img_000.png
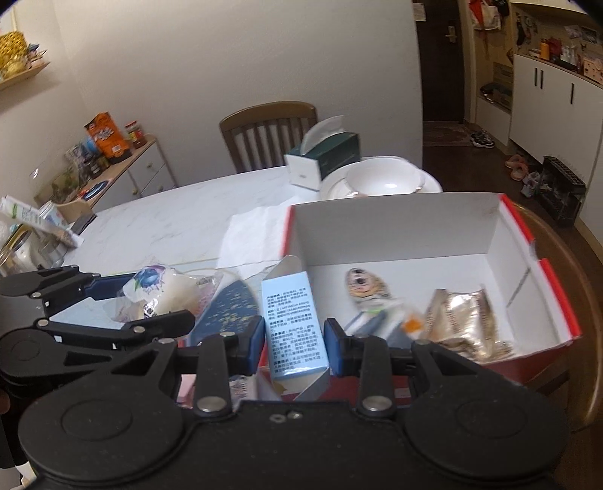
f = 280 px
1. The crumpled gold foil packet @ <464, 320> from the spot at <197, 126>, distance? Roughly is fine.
About 131 centimetres.
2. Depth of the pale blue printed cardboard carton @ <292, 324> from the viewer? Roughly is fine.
Looks like 14 centimetres.
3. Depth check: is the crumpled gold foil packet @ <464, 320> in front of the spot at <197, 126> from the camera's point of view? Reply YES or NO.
YES.
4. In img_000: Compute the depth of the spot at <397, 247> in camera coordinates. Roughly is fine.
The spot at <397, 247> sits about 36 centimetres away.
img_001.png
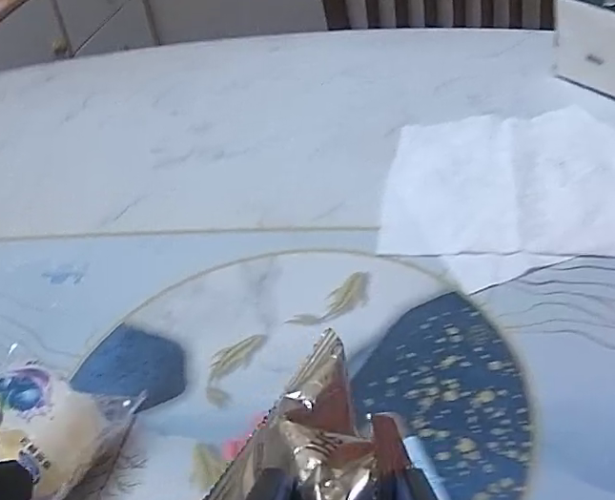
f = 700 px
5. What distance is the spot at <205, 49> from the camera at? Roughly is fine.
70 centimetres or so.
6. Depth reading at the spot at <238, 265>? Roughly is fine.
Close to 43 centimetres.
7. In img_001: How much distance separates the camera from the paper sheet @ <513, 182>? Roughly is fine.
The depth is 44 centimetres.
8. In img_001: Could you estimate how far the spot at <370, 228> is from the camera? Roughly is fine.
Close to 43 centimetres.
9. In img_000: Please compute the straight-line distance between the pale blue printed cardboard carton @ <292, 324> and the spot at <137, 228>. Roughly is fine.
Around 62 centimetres, point to point.
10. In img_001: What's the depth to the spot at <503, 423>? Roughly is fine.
Looks like 31 centimetres.
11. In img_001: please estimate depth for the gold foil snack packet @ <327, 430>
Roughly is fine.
15 centimetres from the camera.
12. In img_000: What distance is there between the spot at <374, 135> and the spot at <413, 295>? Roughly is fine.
Just about 109 centimetres.
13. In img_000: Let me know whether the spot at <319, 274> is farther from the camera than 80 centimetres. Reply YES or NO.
NO.
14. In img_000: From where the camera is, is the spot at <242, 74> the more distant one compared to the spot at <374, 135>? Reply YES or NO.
NO.
